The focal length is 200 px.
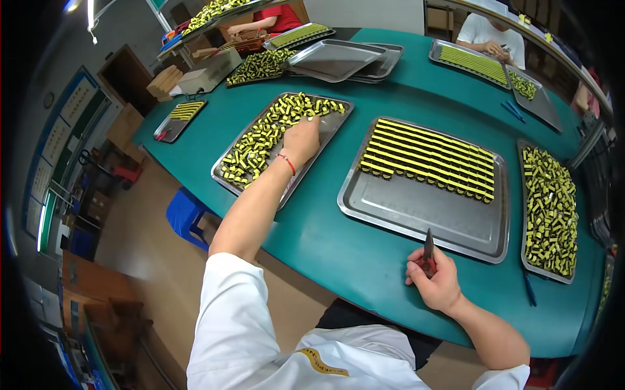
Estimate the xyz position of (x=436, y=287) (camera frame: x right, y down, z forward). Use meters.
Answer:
(0.178, 0.141, 0.237)

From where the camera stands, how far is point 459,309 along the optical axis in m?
0.216

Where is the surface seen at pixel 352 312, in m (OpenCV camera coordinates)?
(0.091, 0.311, 0.447)

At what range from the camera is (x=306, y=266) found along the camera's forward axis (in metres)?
0.362

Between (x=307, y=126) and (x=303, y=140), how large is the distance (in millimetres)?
40

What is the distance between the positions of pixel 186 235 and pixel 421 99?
1302 mm

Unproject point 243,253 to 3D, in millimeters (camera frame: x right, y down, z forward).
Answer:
(-117, 95, 292)

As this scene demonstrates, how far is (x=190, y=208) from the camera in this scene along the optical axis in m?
0.974

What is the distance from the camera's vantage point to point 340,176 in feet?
1.468

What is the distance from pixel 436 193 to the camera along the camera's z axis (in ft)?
1.237

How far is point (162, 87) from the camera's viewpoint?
3.153 feet

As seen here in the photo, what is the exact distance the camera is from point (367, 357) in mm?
297

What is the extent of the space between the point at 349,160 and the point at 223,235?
0.328m

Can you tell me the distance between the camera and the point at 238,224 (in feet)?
0.972

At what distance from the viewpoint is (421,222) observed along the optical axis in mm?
351

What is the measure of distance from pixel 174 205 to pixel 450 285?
137.3cm

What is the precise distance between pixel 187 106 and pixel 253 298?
1.073 m
